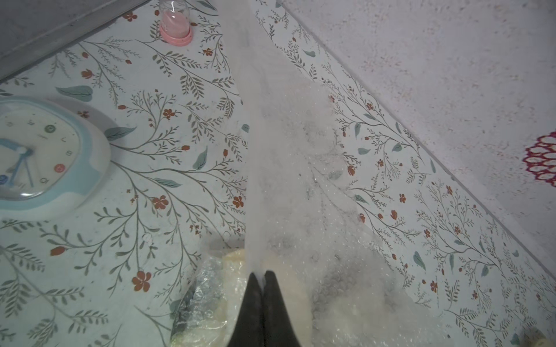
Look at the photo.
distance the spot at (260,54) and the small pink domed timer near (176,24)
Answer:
around 0.126 m
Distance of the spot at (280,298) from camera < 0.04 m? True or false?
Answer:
false
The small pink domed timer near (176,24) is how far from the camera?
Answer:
around 0.259 m
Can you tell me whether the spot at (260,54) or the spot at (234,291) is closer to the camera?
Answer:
the spot at (234,291)
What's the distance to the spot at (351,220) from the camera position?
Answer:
around 0.294 m
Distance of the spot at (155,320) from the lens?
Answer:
around 0.191 m
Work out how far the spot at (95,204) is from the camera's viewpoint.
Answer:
around 0.199 m
